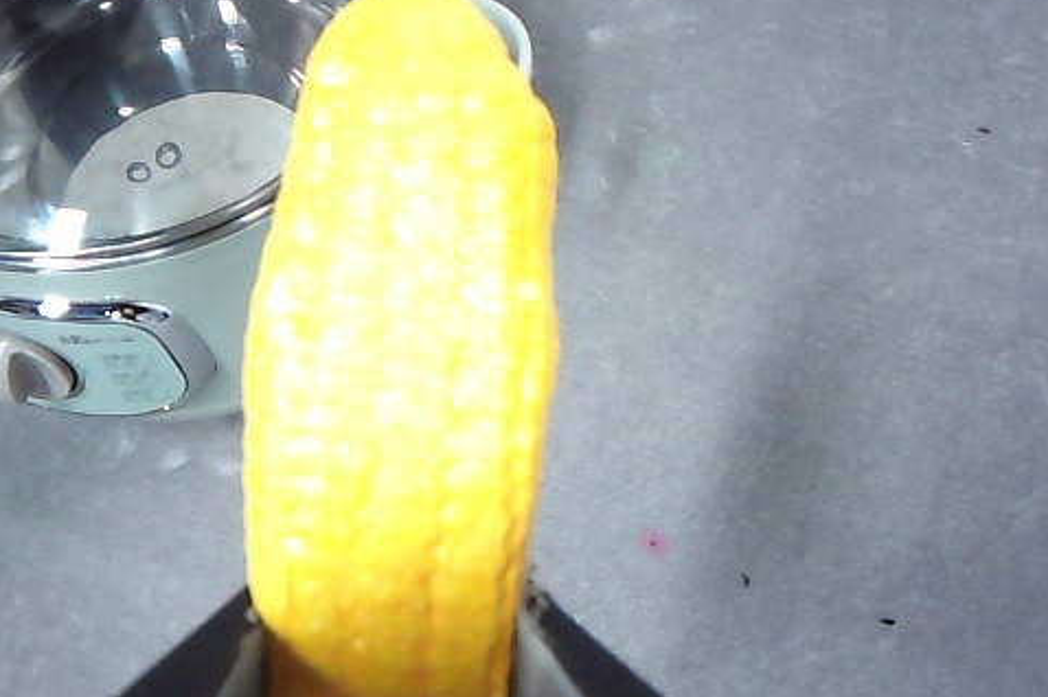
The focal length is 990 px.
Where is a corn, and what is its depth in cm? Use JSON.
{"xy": [400, 329], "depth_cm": 10.7}
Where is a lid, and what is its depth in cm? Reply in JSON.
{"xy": [12, 128], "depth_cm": 43.6}
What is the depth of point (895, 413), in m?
0.41
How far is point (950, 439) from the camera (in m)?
0.40
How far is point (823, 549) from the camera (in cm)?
38.7
